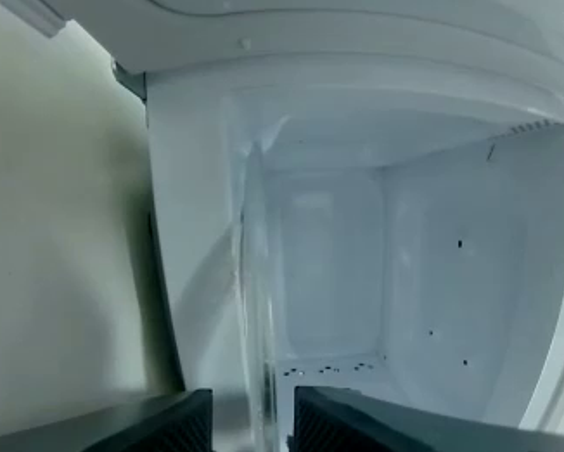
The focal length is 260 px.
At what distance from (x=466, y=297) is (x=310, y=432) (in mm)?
229

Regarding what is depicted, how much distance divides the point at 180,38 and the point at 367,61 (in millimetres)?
68

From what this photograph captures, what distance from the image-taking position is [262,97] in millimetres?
105

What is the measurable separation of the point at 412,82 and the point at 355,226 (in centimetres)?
27.5

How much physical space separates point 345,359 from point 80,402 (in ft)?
1.224

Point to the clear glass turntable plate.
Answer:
(262, 324)

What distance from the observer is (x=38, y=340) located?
0.052 meters

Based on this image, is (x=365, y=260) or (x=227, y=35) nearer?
(x=227, y=35)

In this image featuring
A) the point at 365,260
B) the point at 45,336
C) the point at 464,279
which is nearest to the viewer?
the point at 45,336

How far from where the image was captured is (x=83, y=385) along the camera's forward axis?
2.54 inches

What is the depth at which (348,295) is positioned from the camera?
36.7 centimetres

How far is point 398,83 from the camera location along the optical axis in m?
0.099

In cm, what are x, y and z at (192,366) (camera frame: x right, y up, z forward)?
(-4.2, -6.7, 10.8)

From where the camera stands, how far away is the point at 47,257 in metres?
0.062

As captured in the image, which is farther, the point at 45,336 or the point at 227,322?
the point at 227,322

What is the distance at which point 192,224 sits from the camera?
101 millimetres

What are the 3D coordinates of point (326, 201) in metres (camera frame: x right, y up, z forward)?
(0.060, 0.033, 0.359)

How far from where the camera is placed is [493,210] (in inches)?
7.86
